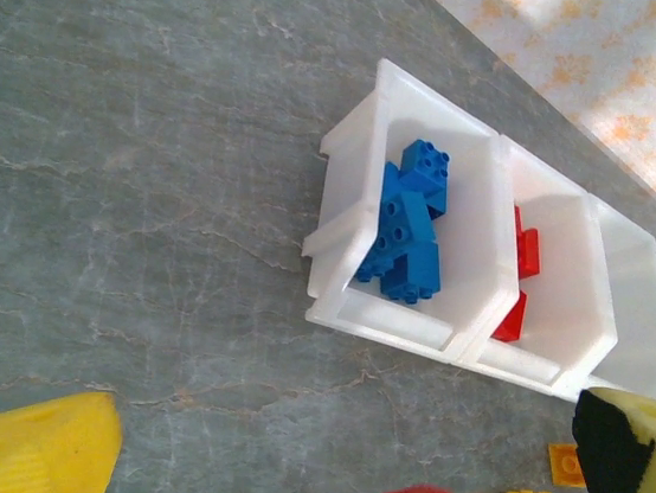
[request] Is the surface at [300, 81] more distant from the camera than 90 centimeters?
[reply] No.
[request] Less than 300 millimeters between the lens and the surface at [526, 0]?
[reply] No.
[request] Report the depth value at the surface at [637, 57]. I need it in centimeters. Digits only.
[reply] 58.1
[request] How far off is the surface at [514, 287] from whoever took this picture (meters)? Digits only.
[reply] 0.313
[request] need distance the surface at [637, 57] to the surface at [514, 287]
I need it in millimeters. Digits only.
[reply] 467
